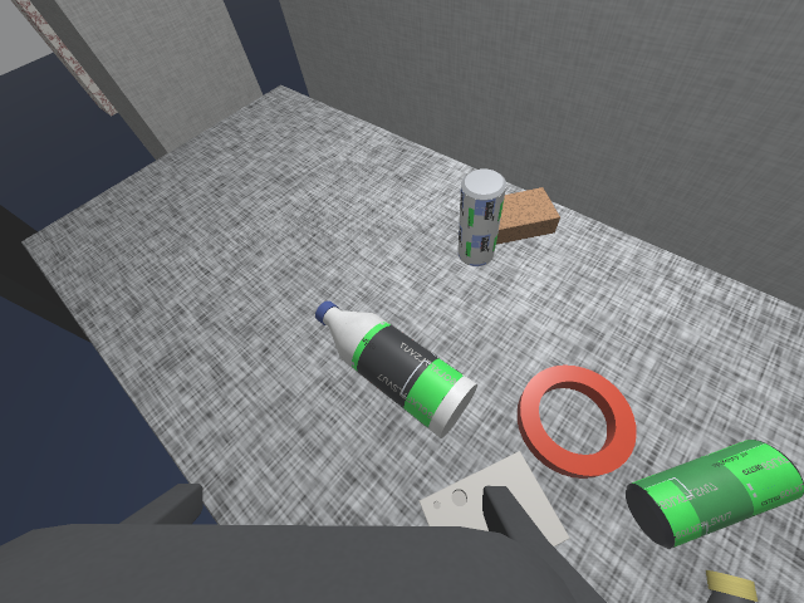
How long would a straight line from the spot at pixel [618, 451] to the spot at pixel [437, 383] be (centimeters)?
19.1 cm.
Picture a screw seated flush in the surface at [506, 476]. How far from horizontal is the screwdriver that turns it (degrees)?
90 degrees.
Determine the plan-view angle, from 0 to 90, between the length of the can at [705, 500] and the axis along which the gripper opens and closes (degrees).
17 degrees.
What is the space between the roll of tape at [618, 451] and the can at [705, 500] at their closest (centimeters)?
1.5 cm.
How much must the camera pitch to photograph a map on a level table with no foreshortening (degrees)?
33 degrees.
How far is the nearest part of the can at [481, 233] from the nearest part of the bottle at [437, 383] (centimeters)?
15.4 cm.
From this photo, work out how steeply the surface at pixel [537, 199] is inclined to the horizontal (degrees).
0 degrees.
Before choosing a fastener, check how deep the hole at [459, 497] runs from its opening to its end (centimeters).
1.5 cm.
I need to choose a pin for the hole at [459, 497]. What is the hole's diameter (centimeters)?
1.4 cm.
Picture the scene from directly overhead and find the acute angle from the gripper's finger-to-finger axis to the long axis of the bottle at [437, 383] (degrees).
39 degrees.
